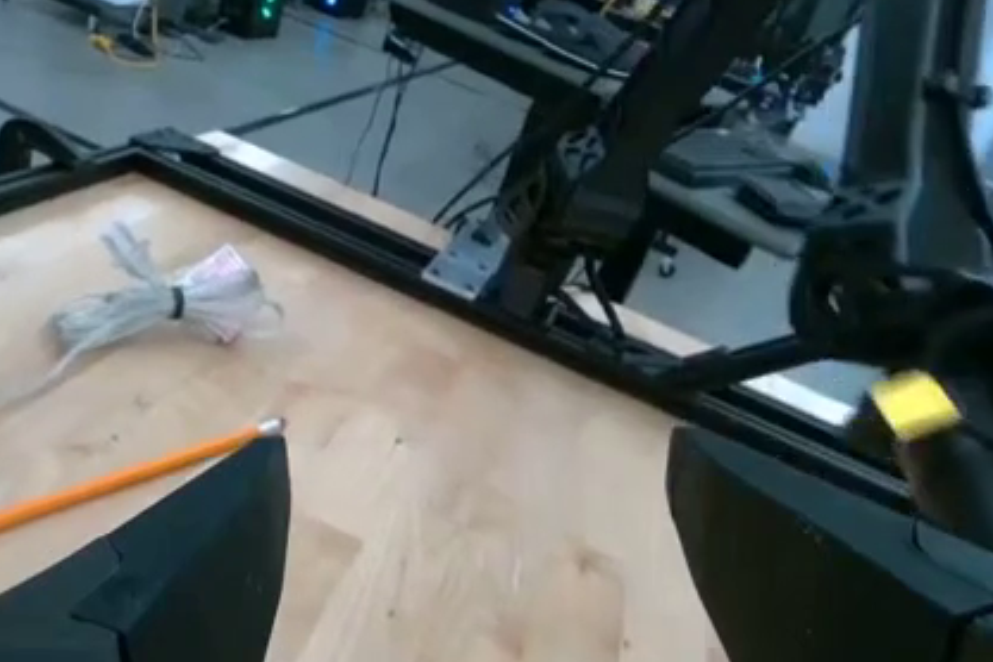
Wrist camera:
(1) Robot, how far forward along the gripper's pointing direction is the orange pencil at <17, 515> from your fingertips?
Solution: Estimated 19.4 cm.
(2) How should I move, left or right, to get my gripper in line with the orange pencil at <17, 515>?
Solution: left
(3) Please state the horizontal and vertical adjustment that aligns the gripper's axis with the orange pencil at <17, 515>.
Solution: Move 18.2 cm left and 14.2 cm down.
